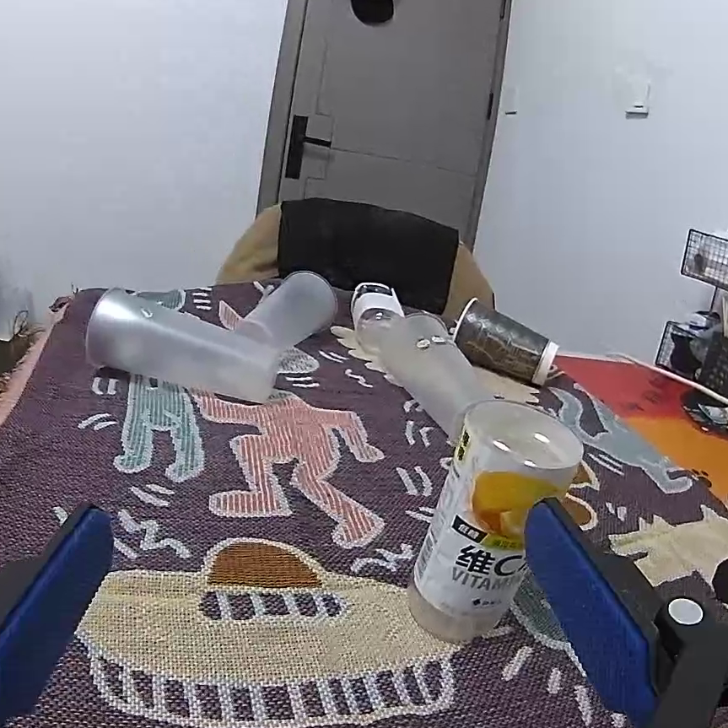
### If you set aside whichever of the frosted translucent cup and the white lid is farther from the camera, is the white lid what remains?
Yes

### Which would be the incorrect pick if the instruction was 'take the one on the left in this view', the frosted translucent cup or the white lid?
The white lid

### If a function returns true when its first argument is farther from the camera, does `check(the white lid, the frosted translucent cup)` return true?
No

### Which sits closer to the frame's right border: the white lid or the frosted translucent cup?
The white lid

